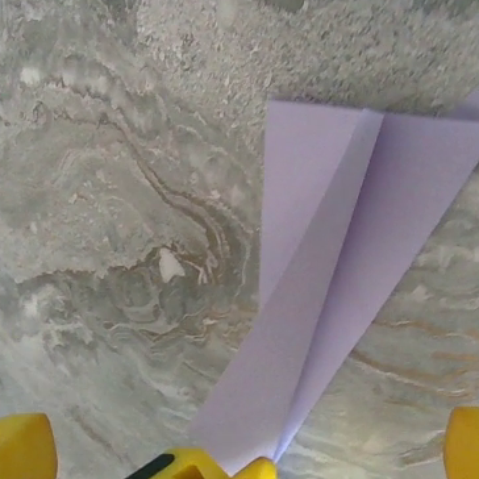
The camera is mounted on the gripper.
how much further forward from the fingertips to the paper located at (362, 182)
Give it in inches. 3.7 inches
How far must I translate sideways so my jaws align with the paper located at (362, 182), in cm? 3.8 centimetres to the right
